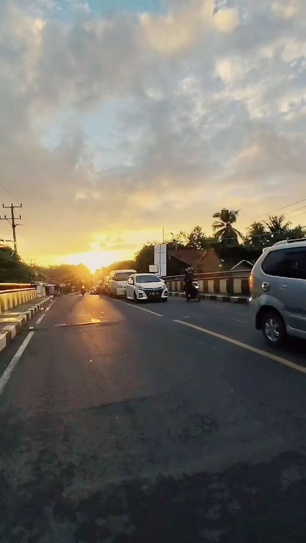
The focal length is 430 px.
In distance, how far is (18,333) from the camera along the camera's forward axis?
12.2 m

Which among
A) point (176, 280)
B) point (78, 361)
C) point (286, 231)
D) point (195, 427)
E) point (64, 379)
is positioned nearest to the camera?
point (195, 427)

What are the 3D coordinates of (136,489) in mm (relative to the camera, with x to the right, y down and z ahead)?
(-115, 1560, 3092)

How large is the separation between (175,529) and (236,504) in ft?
1.55

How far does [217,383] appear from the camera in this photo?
18.4ft

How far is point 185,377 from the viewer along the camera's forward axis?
5.98m

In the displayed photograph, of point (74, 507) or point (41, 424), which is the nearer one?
point (74, 507)

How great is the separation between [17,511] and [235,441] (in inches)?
73.4

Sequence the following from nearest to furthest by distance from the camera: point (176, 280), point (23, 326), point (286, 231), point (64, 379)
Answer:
1. point (64, 379)
2. point (23, 326)
3. point (176, 280)
4. point (286, 231)

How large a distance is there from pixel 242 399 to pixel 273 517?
2.24m

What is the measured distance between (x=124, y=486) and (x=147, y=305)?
1705cm

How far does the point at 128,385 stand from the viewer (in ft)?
18.8

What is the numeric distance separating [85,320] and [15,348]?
4.95 metres

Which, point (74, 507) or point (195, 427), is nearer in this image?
point (74, 507)

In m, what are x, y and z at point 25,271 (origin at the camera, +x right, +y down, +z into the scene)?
(-14.60, 0.05, 49.47)

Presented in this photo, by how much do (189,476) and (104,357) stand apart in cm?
456

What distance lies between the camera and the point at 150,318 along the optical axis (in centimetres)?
1382

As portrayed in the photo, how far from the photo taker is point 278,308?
290 inches

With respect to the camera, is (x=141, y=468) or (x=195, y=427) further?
(x=195, y=427)

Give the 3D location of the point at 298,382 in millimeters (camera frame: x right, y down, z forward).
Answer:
(1835, 1409, 5484)

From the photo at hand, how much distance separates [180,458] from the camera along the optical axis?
11.6ft

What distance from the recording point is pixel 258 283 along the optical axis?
7.90 m

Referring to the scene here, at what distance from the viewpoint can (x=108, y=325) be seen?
40.5 feet
